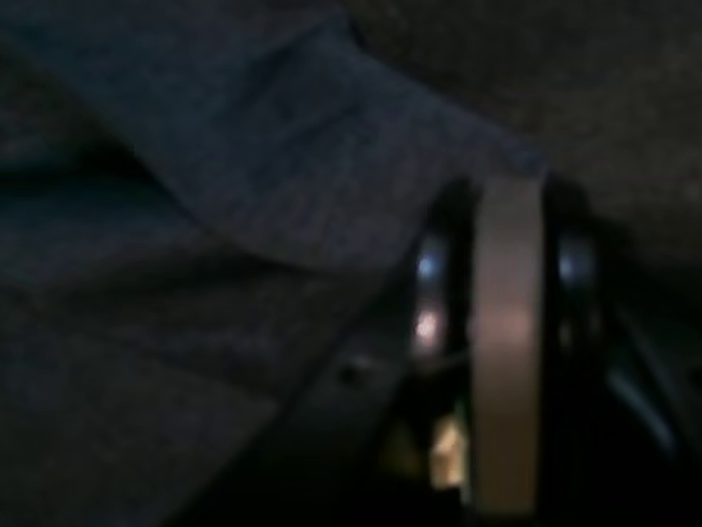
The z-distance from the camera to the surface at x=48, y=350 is 6.6 in.
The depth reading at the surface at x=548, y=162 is 5.7 in.
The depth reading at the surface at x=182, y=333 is 6.3 in.
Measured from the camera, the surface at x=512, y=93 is 5.8 in away.
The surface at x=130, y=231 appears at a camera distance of 6.2 in.
